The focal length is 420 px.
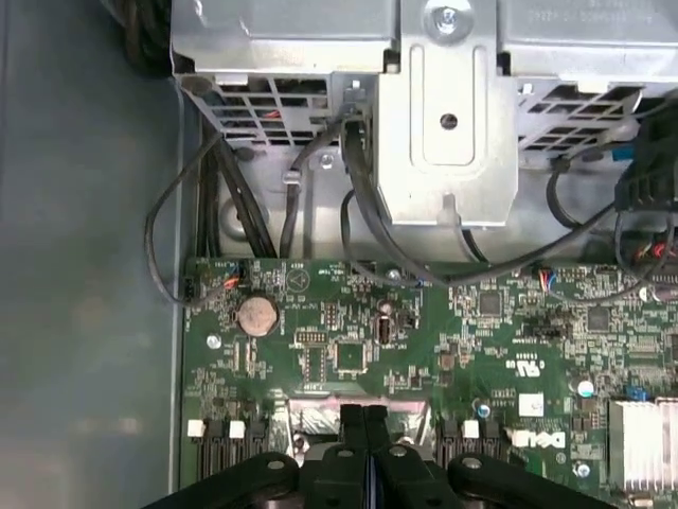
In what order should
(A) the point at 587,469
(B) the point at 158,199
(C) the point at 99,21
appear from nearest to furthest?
(C) the point at 99,21 → (B) the point at 158,199 → (A) the point at 587,469

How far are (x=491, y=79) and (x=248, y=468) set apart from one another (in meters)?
0.14

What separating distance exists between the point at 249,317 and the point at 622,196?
18.0 cm

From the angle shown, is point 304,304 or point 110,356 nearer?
point 110,356

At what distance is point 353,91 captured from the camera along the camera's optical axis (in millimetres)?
160

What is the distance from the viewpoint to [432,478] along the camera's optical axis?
0.09 metres

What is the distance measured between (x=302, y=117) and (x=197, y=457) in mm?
178

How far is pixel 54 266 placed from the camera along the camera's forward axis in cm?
11.9

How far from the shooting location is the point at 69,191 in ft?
0.42

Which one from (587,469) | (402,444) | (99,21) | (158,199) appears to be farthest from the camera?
(587,469)

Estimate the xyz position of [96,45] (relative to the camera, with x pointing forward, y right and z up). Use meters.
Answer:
(0.141, -0.081, 0.073)

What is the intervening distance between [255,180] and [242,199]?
0.02 meters

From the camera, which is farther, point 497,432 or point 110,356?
point 497,432

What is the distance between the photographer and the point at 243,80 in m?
0.15

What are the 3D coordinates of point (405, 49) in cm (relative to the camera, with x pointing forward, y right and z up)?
(14.5, 2.4, 7.3)

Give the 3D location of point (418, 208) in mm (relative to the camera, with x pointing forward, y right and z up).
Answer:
(143, 28, 17)

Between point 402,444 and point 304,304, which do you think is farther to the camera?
point 304,304

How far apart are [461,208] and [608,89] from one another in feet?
0.25

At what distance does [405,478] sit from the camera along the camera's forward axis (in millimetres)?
94

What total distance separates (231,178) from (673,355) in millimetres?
256

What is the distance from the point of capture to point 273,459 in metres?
0.10

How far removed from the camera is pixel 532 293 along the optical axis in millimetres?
223

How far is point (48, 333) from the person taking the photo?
117mm
